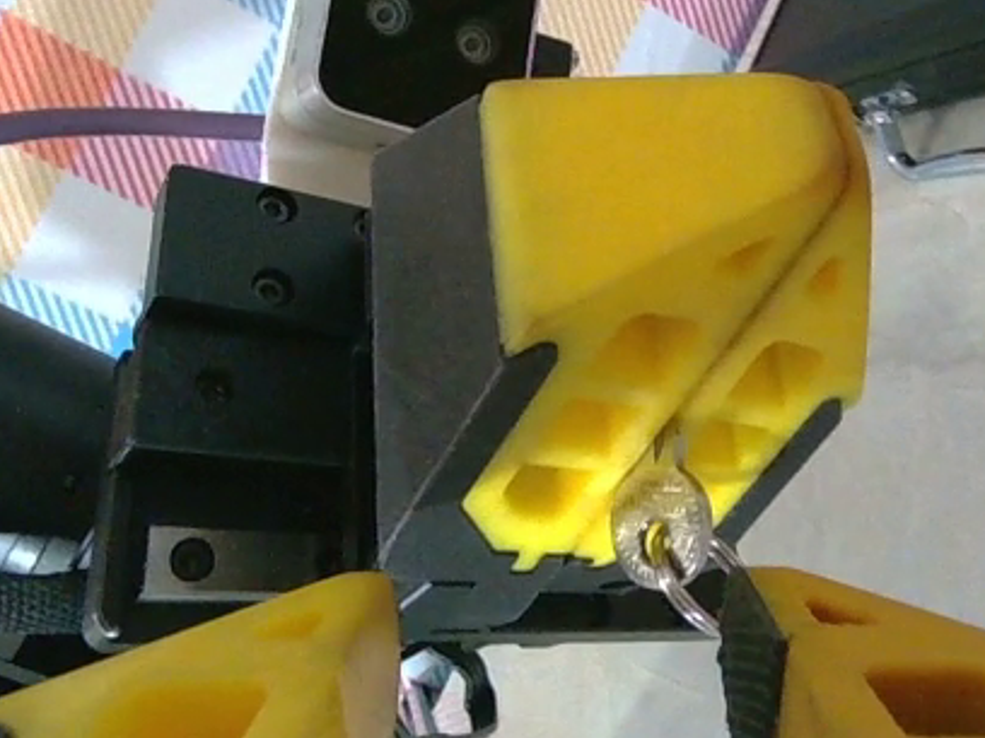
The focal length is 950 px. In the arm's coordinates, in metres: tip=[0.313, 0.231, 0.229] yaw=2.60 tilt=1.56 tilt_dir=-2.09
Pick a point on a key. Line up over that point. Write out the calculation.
Key: at (662, 526)
Spot straight below the gripper: right of the image
Gap right in the image ≈ 0.002 m
Gap up in the image ≈ 0.018 m
Image right, in the arm's axes = (cos(yaw), sin(yaw)) = (cos(2.60), sin(2.60)) = (-0.857, 0.516)
Image up, in the arm's axes = (-sin(yaw), cos(yaw)) = (-0.516, -0.857)
Move = gap right × image right + gap up × image up = 0.002 × (-0.857, 0.516) + 0.018 × (-0.516, -0.857) = (-0.011, -0.014) m
Goal = tip + move = (0.313, 0.231) + (-0.011, -0.014) = (0.302, 0.217) m
Distance to move = √((-0.011)² + (-0.014)²) = 0.018 m
Lined up to begin with (within 0.02 m)? 0.018 < 0.02, so yes
